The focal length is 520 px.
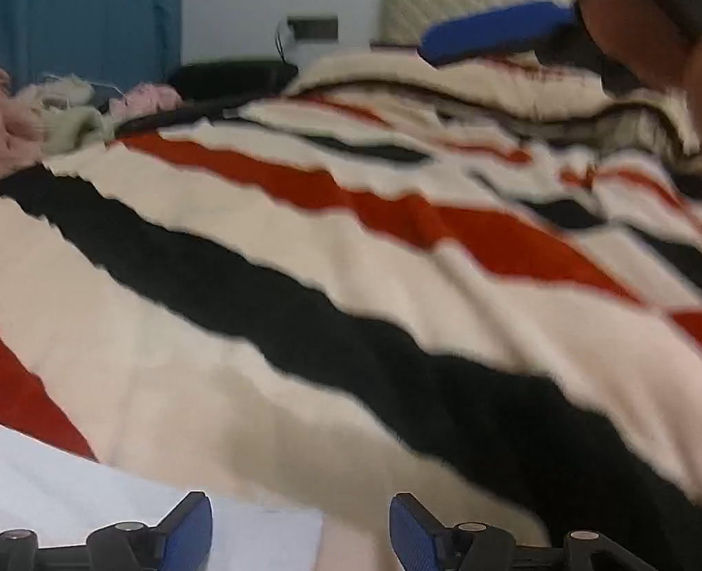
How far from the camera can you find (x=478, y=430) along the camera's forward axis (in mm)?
217

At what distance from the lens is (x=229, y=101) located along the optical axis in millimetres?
1248

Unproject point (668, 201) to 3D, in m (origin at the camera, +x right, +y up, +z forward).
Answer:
(0.389, 0.119, 0.544)

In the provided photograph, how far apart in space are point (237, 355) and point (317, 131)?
1.887ft

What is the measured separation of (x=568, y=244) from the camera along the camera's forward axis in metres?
0.389

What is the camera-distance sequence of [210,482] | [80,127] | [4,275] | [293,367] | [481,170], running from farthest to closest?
1. [80,127]
2. [481,170]
3. [4,275]
4. [293,367]
5. [210,482]

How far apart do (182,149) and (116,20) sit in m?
1.388

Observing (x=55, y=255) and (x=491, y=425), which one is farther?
(x=55, y=255)

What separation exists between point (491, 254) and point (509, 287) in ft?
0.153

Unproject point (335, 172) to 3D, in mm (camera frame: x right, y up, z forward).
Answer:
(-15, 123, 550)

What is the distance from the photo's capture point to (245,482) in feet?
0.617

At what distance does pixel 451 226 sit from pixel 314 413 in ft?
0.759

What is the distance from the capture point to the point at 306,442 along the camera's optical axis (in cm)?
21.1

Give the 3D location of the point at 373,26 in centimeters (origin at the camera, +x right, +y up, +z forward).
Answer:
(8.1, 78.5, 141.6)

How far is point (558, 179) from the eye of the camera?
0.621 metres

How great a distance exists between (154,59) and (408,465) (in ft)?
6.650

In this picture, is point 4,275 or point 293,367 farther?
point 4,275

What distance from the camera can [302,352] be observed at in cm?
27.0

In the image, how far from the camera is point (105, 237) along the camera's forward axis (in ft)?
1.336

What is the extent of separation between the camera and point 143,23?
1694mm

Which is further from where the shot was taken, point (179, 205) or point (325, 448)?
point (179, 205)

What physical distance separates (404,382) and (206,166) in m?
0.421

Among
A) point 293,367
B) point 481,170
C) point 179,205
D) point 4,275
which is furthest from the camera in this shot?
point 481,170
